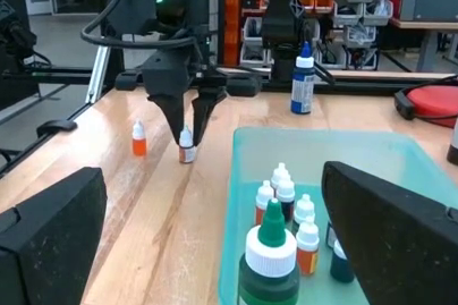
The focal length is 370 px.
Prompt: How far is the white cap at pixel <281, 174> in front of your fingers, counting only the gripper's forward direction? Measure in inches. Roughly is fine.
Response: ~9 in

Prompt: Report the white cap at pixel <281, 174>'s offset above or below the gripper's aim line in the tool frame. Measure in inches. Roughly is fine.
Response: 5 in down

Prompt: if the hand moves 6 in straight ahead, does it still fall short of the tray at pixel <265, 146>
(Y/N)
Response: Y

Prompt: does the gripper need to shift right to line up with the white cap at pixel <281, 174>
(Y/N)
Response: Y

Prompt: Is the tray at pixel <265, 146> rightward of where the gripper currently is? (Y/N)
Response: Y

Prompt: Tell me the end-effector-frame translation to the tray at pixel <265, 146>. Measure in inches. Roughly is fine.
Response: 3 in right, 5 in down, 11 in forward

